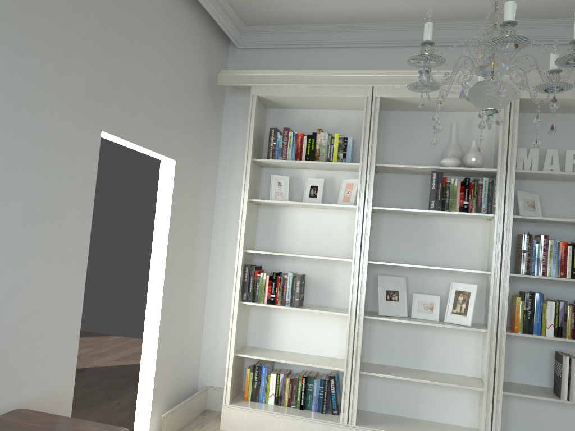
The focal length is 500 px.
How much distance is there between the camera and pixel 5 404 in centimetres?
220

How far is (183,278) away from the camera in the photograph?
152 inches

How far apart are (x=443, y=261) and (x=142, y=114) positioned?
2.48 meters

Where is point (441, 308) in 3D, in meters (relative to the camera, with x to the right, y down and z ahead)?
(1.20, 0.73, 3.89)

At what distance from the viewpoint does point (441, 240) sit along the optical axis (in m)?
3.92

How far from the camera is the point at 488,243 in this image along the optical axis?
3842 millimetres

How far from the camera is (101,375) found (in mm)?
4982

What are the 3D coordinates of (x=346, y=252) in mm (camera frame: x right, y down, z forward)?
(482, 307, 4093)

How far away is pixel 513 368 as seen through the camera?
3733 millimetres

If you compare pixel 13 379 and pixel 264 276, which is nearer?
pixel 13 379

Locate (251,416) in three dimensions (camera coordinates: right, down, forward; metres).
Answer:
(-0.28, 1.52, 3.78)

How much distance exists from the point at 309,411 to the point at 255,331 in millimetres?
784

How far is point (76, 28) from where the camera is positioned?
2.48 m

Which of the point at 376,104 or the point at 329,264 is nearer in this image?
the point at 376,104

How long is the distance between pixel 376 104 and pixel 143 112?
1704 millimetres

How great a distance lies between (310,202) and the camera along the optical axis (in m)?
4.06

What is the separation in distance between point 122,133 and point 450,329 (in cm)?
278

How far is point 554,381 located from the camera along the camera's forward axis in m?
3.52

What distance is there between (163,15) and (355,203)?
6.61ft

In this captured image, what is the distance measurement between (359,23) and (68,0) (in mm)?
2447

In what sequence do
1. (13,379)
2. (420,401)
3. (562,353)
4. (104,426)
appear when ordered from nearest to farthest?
(104,426), (13,379), (562,353), (420,401)

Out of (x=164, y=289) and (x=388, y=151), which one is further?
(x=388, y=151)

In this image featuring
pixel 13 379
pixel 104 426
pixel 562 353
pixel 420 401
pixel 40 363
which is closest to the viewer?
pixel 104 426
